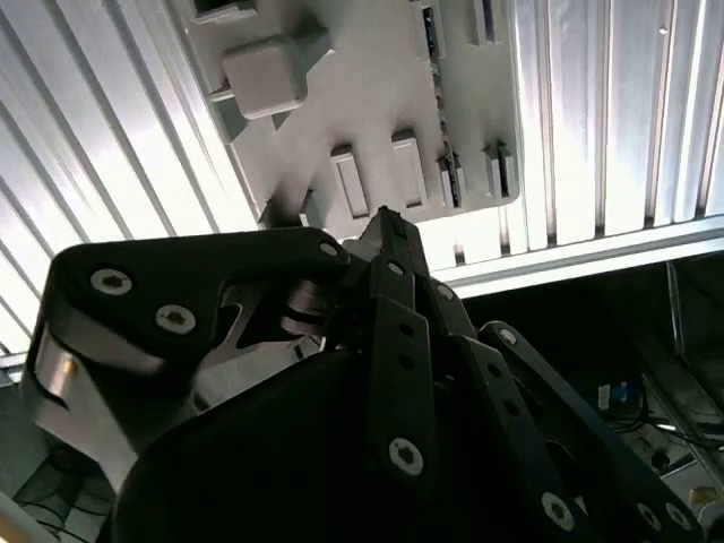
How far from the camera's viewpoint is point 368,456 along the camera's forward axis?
63 millimetres

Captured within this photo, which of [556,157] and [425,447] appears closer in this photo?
[425,447]

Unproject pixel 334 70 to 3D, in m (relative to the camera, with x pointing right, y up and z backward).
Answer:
(-0.018, 0.137, -0.310)

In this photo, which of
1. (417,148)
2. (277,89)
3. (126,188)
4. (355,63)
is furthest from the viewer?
(126,188)

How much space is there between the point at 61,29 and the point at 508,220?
1.182 feet

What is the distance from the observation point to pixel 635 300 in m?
1.327

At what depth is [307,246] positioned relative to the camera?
0.113 m

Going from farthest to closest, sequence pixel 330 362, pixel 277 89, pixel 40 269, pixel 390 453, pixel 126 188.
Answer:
pixel 40 269, pixel 126 188, pixel 277 89, pixel 330 362, pixel 390 453

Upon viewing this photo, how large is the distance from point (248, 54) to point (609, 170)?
0.294 meters

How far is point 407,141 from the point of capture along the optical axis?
1.064 feet

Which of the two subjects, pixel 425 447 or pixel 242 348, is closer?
pixel 425 447

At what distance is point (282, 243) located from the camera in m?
0.109

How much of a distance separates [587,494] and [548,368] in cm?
3.3

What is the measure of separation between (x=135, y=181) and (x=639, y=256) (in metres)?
0.434

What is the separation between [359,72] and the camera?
0.310 meters

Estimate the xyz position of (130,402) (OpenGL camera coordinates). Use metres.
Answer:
(-0.037, -0.022, -0.072)

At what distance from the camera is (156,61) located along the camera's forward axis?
0.316m

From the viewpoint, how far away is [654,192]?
0.361 meters

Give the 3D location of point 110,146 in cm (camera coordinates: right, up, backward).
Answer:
(-19.7, 9.5, -35.0)

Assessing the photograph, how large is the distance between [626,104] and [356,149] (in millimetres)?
199

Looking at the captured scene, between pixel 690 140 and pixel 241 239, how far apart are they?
373mm

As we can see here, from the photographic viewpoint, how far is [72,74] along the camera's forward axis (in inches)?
12.66

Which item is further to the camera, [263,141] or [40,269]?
[40,269]
